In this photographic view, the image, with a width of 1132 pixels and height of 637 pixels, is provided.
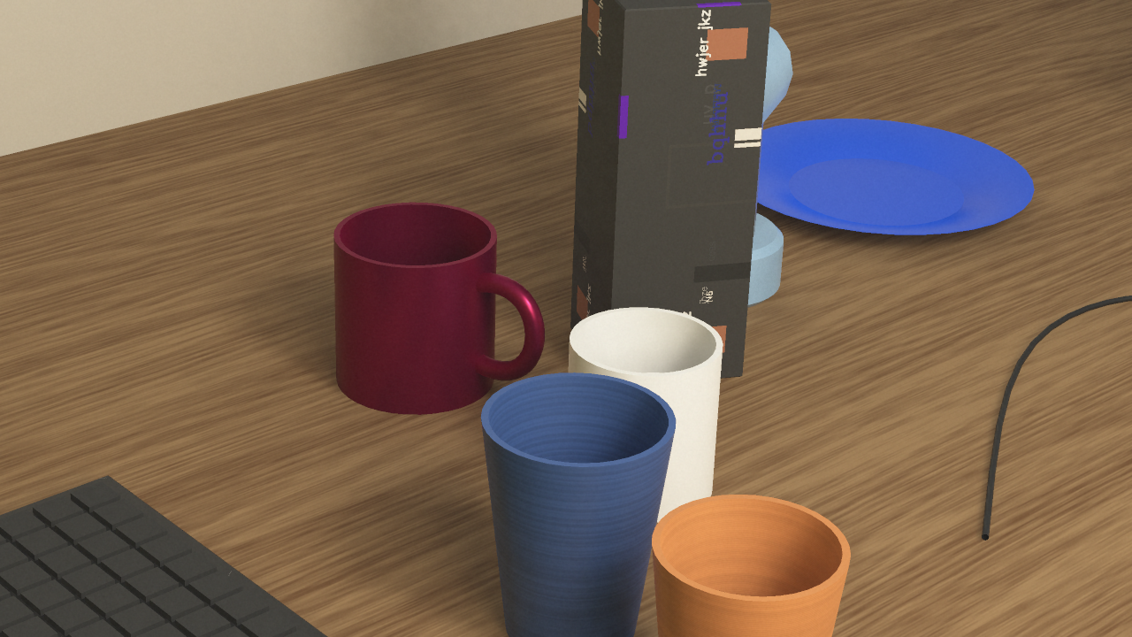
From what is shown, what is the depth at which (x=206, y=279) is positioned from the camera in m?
1.177

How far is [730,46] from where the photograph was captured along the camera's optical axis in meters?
1.005

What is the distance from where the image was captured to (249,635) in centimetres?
84.2

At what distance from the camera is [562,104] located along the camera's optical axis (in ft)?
4.762

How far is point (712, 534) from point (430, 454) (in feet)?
0.819

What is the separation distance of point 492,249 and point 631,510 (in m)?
0.247

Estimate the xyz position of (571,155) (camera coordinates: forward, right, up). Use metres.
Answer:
(1.366, 0.004, 0.107)

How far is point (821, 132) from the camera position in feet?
4.534

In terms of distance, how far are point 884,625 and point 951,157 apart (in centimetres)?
53.7

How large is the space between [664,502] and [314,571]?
0.536 ft

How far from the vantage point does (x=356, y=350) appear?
40.85 inches

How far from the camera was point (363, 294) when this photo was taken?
3.349 feet

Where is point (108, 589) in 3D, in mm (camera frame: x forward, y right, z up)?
(863, -190, -113)

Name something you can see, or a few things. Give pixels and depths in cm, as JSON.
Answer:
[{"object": "plate", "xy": [888, 177], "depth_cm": 133.8}, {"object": "cup", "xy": [575, 510], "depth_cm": 81.2}]

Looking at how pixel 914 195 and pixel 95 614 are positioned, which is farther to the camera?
pixel 914 195

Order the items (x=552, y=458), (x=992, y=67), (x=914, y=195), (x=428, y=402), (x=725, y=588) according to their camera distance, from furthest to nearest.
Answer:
1. (x=992, y=67)
2. (x=914, y=195)
3. (x=428, y=402)
4. (x=552, y=458)
5. (x=725, y=588)

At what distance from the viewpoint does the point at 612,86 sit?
3.327 feet

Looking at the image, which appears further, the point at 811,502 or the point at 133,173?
the point at 133,173
